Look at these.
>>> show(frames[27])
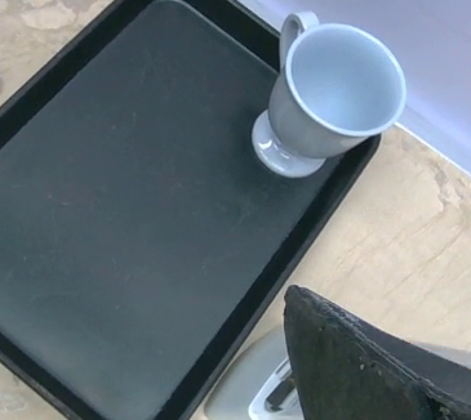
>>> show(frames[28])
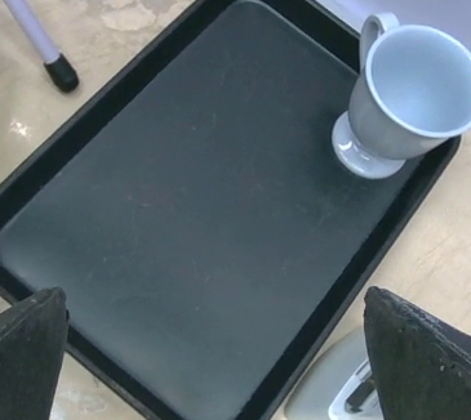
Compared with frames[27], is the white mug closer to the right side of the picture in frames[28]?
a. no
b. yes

b

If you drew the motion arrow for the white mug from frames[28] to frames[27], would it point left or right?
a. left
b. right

a

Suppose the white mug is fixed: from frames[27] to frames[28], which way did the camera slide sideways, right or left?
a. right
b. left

b

